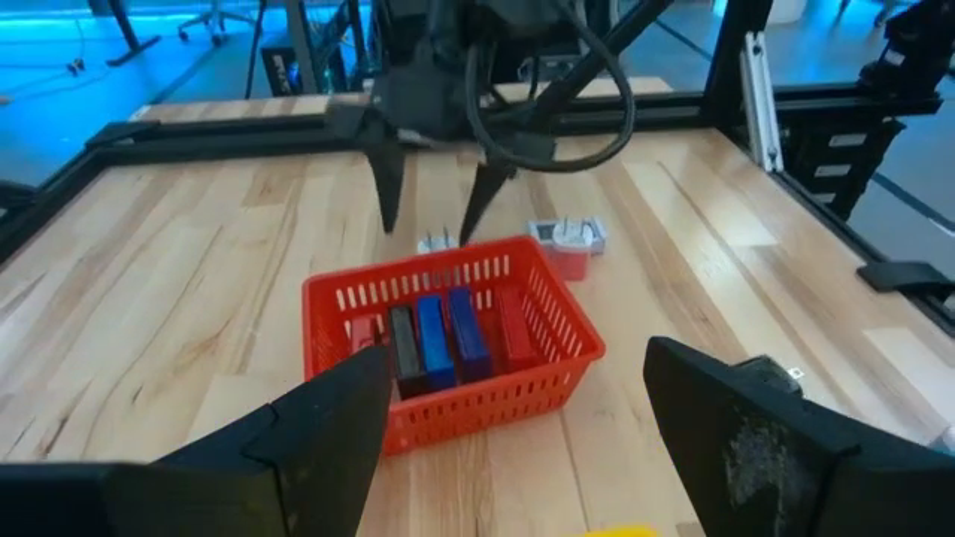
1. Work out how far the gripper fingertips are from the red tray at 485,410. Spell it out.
One hundred sixty millimetres
